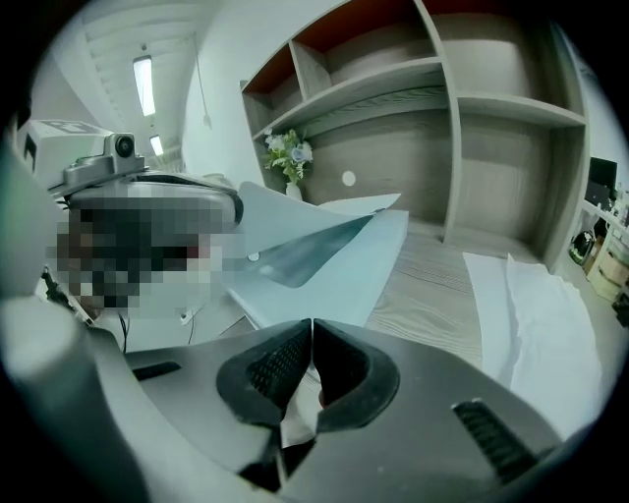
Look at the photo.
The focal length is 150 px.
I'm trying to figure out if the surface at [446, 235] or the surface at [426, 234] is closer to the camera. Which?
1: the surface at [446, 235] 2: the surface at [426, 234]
1
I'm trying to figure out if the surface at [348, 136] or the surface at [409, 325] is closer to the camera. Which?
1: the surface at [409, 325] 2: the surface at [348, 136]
1
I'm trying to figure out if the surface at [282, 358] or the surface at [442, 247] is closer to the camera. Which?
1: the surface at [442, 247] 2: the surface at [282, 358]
2
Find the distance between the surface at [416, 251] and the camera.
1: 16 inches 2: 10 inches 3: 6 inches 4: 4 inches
2
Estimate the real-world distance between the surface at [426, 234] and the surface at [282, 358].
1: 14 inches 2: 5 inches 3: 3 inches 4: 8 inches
1
